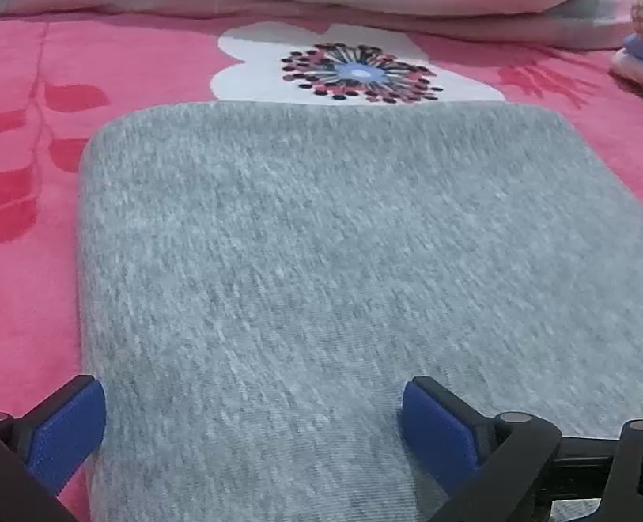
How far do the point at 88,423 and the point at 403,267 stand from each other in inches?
4.61

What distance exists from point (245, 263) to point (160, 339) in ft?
0.130

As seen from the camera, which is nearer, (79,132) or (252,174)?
(252,174)

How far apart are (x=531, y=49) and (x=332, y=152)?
0.498 metres

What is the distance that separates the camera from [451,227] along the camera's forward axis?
21.8 cm

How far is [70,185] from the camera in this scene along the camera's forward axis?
29.6 cm

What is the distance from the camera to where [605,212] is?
238mm

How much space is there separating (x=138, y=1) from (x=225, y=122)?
1.232 ft

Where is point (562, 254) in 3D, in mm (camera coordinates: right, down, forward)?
(93, -2, 214)

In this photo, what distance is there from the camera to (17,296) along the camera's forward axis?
0.731 ft

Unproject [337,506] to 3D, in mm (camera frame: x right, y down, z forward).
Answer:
(5, 57, 131)

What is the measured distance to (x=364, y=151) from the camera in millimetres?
242

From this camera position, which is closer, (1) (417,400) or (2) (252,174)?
(1) (417,400)

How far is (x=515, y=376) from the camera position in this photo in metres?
0.167

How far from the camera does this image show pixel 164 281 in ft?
0.598

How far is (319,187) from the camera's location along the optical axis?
22.4 cm

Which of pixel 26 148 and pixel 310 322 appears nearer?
pixel 310 322

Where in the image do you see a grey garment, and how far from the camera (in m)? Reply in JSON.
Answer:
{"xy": [355, 252], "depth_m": 0.202}
